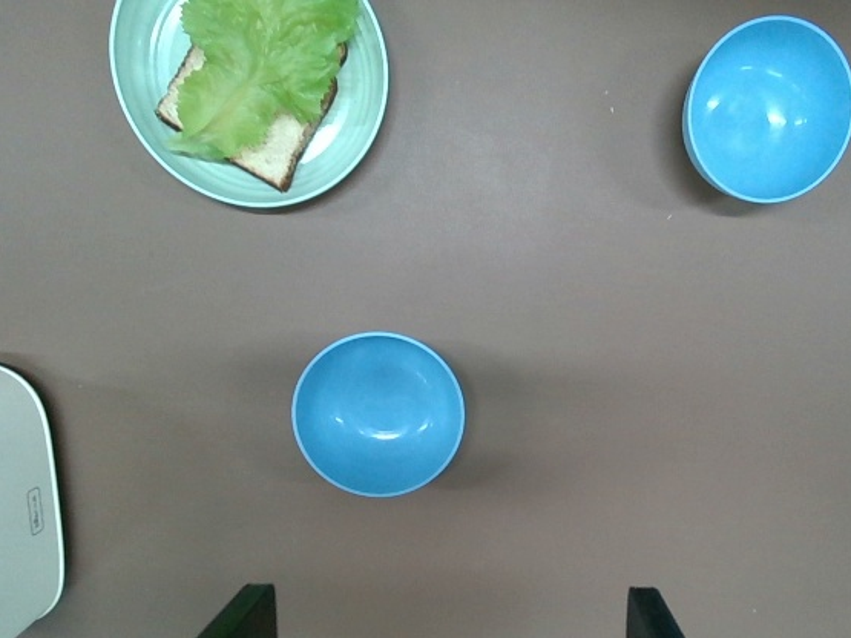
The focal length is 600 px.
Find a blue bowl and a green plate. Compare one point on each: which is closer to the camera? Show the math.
Blue bowl: at (768, 115), depth ≈ 49.5 cm
Green plate: at (147, 42), depth ≈ 43.9 cm
Depths: 43.9 < 49.5
Answer: green plate
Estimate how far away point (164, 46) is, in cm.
44.4
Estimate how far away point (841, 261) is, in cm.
53.3
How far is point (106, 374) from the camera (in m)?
0.498
